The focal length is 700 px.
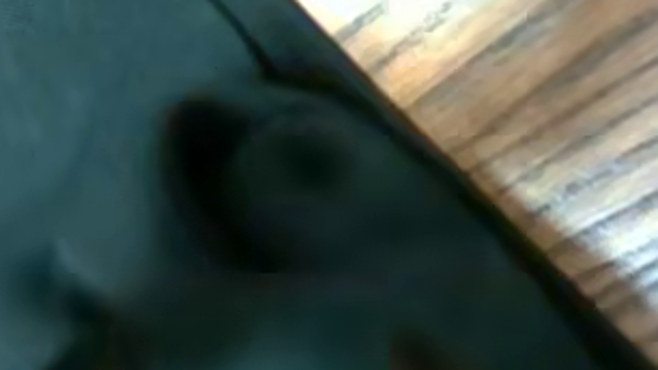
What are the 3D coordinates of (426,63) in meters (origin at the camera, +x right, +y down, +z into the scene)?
(0.015, -0.019, 0.112)

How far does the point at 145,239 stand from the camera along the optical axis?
139mm

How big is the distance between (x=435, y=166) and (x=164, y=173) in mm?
50

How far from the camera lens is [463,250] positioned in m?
0.12

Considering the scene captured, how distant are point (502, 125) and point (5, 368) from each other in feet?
0.45

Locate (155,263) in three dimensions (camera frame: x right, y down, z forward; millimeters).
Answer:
(-35, 16, 139)

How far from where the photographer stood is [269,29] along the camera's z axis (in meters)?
0.12

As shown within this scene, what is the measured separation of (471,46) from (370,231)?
35mm

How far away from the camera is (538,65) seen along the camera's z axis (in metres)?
0.11

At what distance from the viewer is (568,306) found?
123 millimetres

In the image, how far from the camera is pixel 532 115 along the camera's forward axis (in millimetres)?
111

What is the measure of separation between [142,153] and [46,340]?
0.202 feet

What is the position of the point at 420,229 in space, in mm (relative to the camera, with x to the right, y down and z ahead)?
(15, 7, 119)

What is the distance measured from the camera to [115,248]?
0.14m

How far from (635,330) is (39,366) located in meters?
0.13

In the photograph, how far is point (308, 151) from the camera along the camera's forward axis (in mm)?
118

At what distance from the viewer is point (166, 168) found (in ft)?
0.43
